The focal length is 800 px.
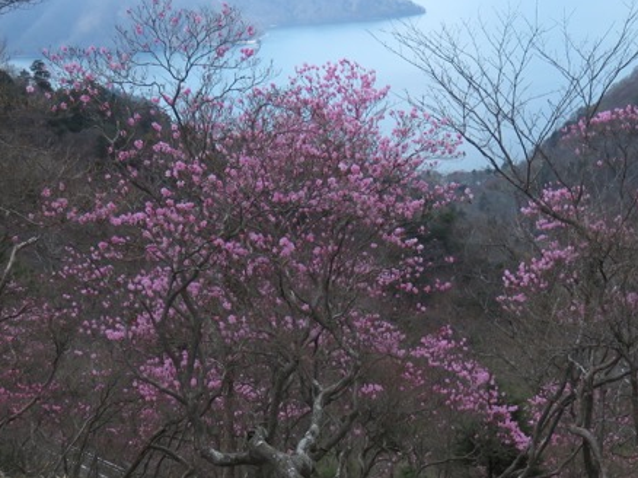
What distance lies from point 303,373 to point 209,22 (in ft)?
12.5

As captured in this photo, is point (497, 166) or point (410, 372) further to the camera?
point (410, 372)

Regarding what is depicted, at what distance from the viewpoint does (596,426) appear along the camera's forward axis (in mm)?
9377

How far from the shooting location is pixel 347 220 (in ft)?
28.8

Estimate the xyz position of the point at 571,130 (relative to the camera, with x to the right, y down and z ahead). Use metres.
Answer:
(2.57, -1.10, 8.05)

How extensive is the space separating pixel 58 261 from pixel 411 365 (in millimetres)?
5207

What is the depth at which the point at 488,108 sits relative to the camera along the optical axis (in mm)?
5913

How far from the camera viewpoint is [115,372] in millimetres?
11025

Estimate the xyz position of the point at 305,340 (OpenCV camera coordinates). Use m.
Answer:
(-0.12, 0.92, 7.21)

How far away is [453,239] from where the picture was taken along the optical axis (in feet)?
53.9

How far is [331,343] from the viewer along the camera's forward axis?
29.2 ft

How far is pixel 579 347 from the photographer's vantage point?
19.8 feet

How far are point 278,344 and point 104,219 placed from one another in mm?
3796

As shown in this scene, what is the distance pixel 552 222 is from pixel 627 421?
364 centimetres

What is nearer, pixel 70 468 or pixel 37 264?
pixel 70 468

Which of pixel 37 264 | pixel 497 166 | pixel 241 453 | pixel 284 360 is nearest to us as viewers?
pixel 241 453

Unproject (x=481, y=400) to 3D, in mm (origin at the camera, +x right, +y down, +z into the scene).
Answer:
(2266, 2243, 10852)

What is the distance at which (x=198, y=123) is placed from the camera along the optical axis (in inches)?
341

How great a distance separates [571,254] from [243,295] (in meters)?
3.29

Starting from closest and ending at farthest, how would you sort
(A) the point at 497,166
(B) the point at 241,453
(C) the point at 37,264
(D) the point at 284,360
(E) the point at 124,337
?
(B) the point at 241,453, (A) the point at 497,166, (D) the point at 284,360, (E) the point at 124,337, (C) the point at 37,264

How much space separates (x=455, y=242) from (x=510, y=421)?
6.32m

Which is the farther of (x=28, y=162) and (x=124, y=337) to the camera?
(x=124, y=337)

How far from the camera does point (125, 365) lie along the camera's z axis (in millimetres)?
10179
